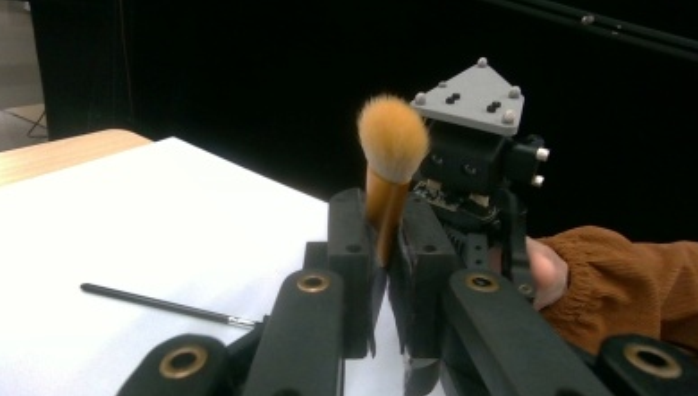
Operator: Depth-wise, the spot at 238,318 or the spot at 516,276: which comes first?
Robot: the spot at 516,276
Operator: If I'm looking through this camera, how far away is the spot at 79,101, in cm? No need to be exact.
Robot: 120 cm
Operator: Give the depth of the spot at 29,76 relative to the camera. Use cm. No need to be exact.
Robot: 140 cm
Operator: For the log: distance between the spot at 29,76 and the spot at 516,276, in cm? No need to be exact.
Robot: 182 cm
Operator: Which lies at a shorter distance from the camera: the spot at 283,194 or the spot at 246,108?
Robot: the spot at 283,194
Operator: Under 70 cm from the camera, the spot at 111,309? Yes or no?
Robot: yes
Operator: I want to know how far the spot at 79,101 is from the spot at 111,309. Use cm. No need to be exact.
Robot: 120 cm
